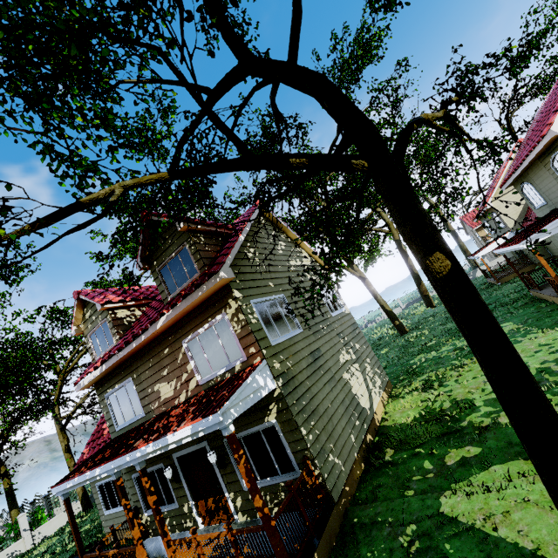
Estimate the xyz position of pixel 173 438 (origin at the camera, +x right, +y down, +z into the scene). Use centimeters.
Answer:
(-219, 330, 576)

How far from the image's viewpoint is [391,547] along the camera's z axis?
491 centimetres

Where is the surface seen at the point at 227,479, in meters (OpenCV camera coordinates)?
(-1.42, 5.56, 7.76)

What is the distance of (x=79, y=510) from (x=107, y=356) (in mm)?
20570

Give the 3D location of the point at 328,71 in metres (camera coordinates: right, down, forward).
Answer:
(4.79, -20.23, 27.14)

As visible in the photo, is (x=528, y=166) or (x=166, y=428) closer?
(x=166, y=428)

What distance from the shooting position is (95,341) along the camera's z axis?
10.9 meters

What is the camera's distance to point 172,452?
8.85 meters

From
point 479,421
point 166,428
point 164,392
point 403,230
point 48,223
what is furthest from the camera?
point 164,392

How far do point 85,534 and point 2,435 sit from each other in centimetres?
1283

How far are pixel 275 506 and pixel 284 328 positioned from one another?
4480 mm

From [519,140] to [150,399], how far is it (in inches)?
1220

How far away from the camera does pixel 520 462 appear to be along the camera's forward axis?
5281mm

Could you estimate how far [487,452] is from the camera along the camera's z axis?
5.96 m

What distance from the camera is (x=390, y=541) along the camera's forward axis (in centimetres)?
504

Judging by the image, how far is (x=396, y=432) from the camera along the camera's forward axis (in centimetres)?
862

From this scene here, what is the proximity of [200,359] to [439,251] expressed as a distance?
7.03 m

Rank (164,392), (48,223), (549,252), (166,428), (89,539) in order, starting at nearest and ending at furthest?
(48,223), (166,428), (164,392), (89,539), (549,252)

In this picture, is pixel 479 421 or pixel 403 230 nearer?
pixel 403 230

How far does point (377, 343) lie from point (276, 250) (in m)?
19.5

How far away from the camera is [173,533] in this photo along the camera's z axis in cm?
899

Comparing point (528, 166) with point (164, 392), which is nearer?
point (164, 392)

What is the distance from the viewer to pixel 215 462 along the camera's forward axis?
302 inches
